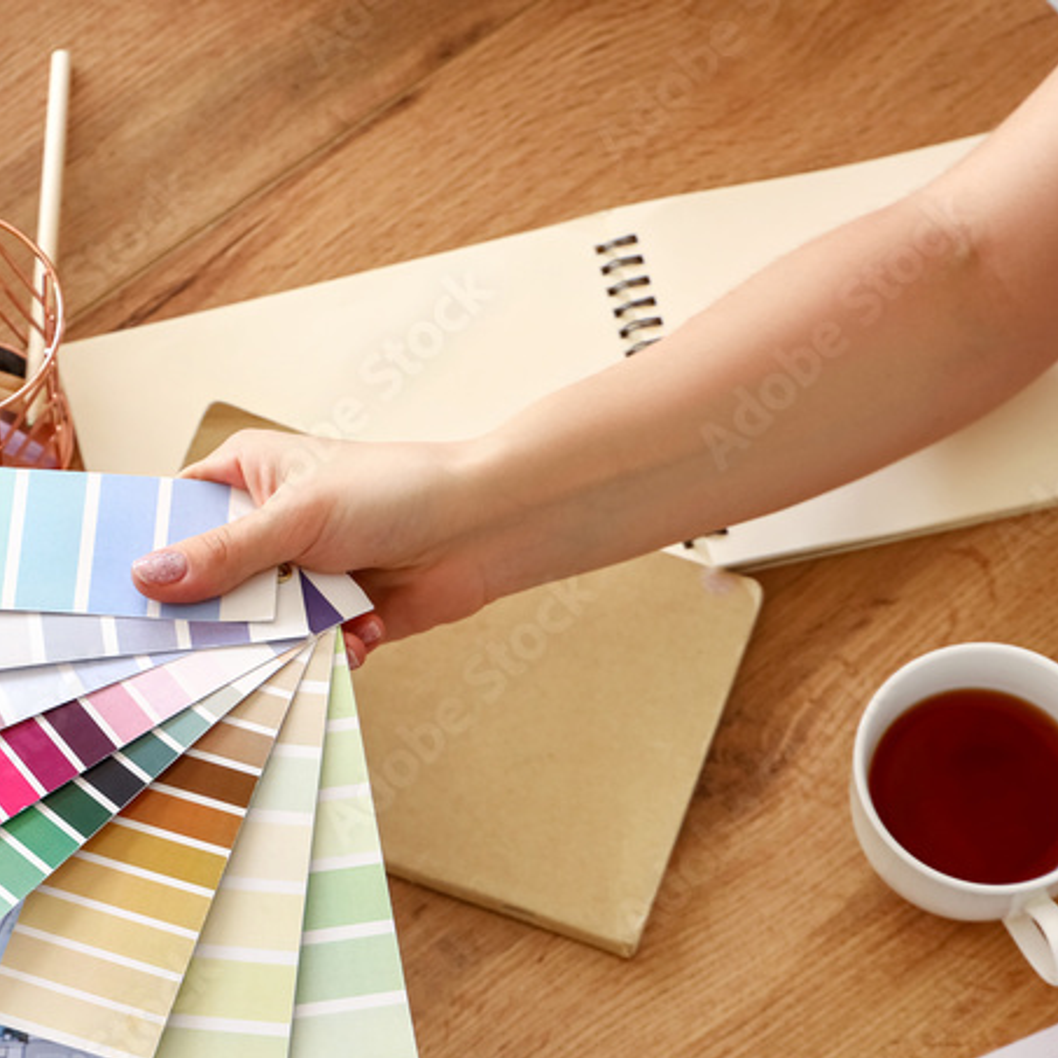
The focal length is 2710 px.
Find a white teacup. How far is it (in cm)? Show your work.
Location: (1000, 898)
Opposite edges: (970, 645), (1052, 984)
Size in the image = sqrt((1052 - 970)^2 + (984 - 645)^2) = 349 px
Real size: about 10.5 cm
Depth = focal length * real size / size in the image = 2710 * 10.5 / 349 = 81.5 cm
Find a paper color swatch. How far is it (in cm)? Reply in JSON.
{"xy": [50, 767], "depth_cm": 74.8}
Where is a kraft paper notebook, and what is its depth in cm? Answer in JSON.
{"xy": [648, 290], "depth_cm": 89.5}
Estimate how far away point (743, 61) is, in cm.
92.0
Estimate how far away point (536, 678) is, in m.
0.86
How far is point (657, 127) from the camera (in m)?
0.92
